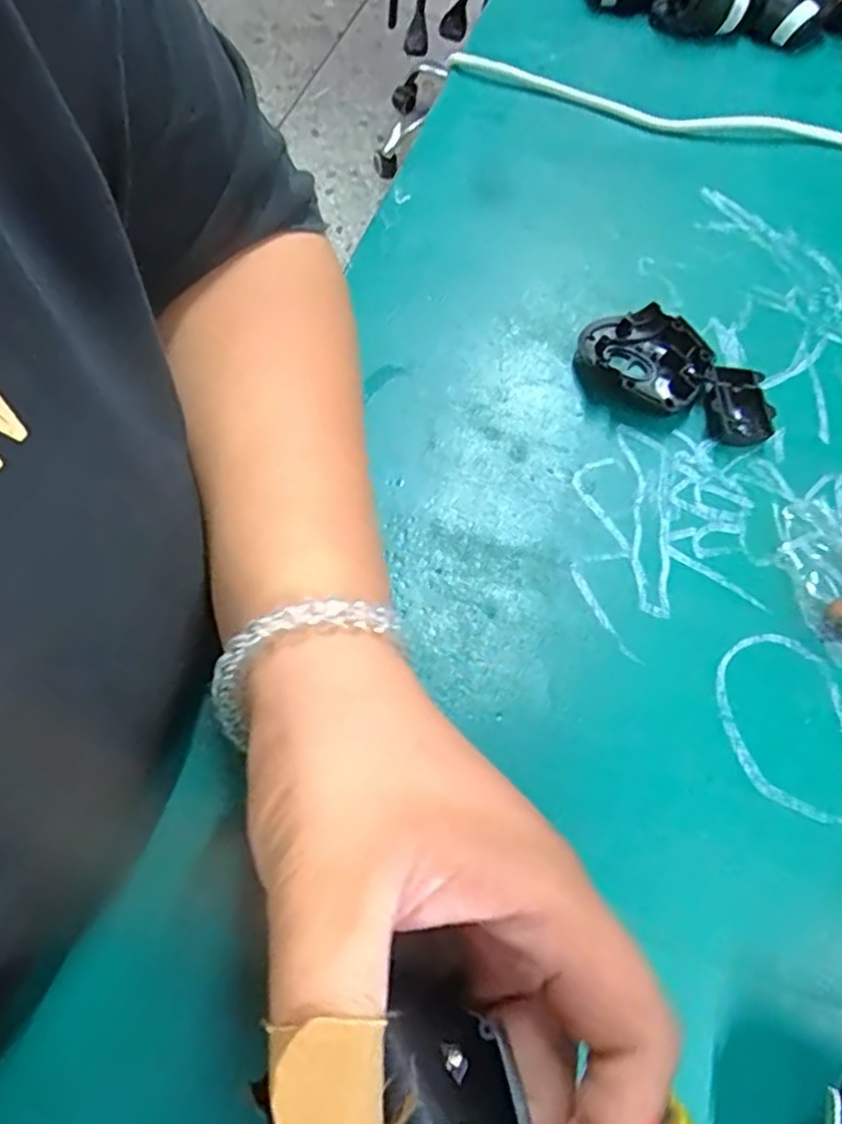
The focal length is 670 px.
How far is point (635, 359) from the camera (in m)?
0.312
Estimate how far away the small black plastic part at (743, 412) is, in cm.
31.1
